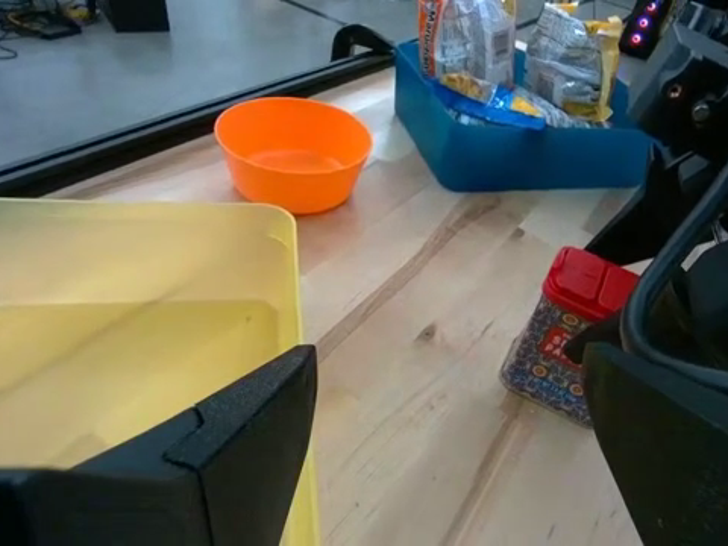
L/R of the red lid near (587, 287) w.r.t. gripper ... right
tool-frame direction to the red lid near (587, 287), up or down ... down
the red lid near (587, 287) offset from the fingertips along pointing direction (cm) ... 13.5
